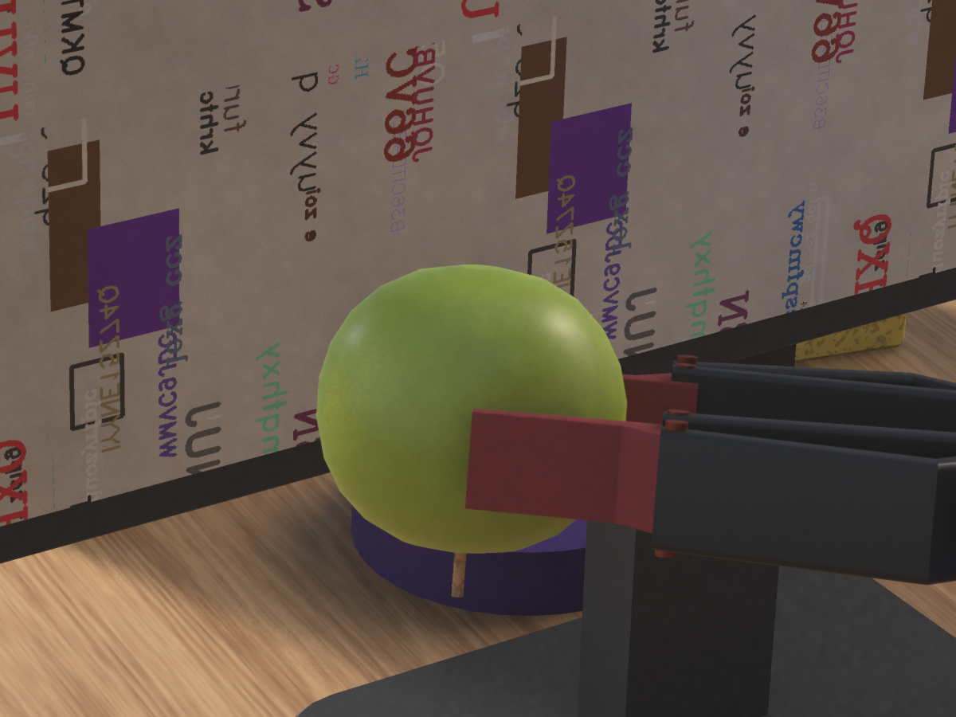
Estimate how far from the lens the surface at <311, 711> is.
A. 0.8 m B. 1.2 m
B
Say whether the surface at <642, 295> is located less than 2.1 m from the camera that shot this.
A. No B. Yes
B
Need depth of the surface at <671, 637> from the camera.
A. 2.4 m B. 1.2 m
B
